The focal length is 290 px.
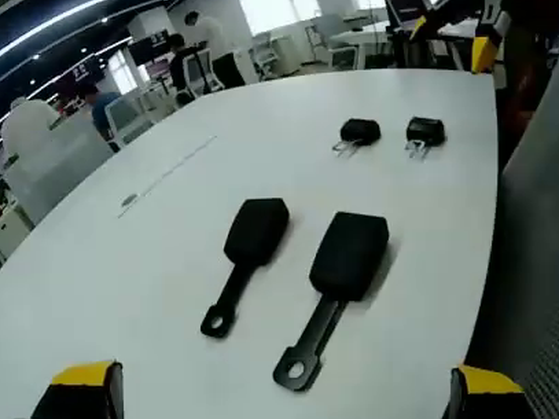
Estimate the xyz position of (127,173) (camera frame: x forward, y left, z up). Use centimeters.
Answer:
(49.1, 28.5, 7.0)

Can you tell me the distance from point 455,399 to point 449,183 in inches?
9.56

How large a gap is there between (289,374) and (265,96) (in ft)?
1.798

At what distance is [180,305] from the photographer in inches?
9.26

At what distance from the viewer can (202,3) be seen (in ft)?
13.393

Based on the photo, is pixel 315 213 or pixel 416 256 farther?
pixel 315 213

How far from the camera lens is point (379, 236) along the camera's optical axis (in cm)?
21.0

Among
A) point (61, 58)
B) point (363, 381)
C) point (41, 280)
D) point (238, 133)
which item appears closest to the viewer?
point (363, 381)

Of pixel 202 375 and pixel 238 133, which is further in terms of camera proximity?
pixel 238 133

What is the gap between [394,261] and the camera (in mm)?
216

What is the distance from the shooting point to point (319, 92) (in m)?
0.537

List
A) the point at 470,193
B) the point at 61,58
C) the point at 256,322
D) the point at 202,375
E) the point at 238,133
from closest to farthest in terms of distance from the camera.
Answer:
1. the point at 202,375
2. the point at 256,322
3. the point at 470,193
4. the point at 238,133
5. the point at 61,58

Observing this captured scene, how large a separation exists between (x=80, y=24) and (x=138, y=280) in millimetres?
5141

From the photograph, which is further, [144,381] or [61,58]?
[61,58]

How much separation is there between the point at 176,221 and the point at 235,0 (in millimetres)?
5050

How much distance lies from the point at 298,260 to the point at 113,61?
18.789 feet

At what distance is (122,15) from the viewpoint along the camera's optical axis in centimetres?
368.4

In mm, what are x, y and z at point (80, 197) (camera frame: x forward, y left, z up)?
(490, 401, 31)

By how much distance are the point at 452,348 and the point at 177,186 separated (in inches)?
14.68

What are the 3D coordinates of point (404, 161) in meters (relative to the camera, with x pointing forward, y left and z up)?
(0.310, -0.142, 0.056)

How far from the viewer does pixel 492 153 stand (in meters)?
0.283

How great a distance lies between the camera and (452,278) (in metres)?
0.189

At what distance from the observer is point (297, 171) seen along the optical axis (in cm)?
34.3
